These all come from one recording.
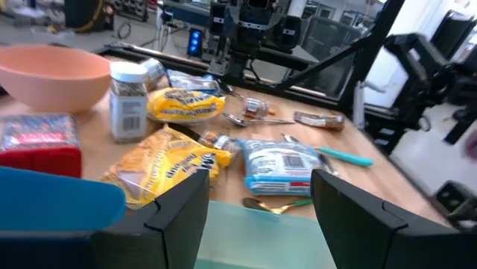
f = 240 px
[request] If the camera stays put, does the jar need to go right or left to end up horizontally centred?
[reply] right
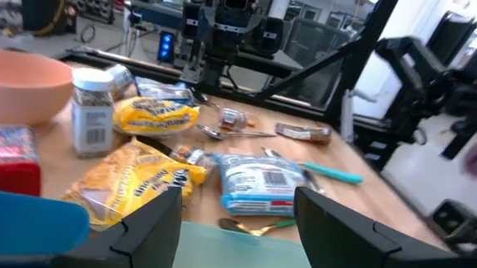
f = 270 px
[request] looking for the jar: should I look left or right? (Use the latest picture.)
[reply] left
